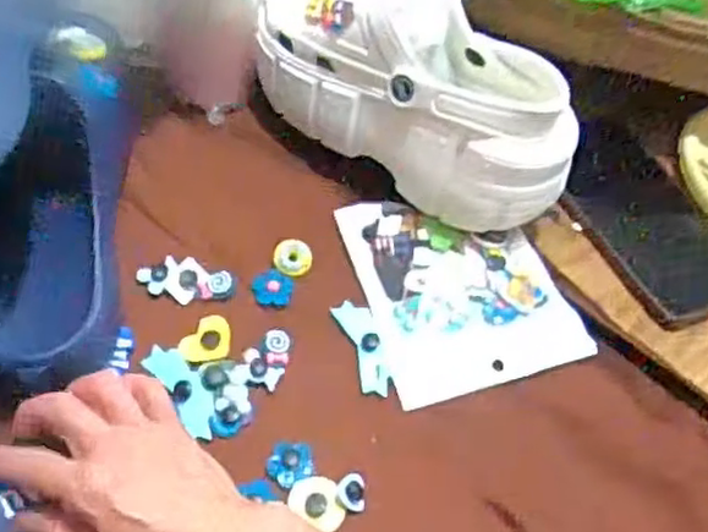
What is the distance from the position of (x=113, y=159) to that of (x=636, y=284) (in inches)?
13.11

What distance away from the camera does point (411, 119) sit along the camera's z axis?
1.569ft

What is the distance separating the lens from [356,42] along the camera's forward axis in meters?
0.484

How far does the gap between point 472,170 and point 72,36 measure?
0.913ft

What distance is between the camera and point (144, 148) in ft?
1.783

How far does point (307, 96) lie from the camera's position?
521mm

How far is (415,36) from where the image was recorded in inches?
18.61

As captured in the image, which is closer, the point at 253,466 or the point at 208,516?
the point at 208,516

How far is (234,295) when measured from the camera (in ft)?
1.598

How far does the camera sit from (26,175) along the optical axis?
1.422 feet

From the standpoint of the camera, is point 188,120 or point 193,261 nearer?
point 193,261

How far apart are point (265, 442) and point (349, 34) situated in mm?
245

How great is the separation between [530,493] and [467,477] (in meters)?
0.033

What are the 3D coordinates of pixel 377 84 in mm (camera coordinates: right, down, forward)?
(14, -109, 487)

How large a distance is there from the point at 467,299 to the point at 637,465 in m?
0.128

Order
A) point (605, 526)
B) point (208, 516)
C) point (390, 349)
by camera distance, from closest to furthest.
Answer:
point (208, 516) < point (605, 526) < point (390, 349)

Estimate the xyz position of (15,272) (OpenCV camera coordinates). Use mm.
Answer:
(-185, 3, 429)

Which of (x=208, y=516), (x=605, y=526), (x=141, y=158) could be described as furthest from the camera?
(x=141, y=158)

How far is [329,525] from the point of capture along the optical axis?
41.7cm

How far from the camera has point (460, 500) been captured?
43.0 cm

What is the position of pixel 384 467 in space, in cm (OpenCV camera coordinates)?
(1.7, 11.0, 44.1)

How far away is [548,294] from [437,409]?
0.099 m

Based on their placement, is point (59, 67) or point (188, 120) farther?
point (188, 120)
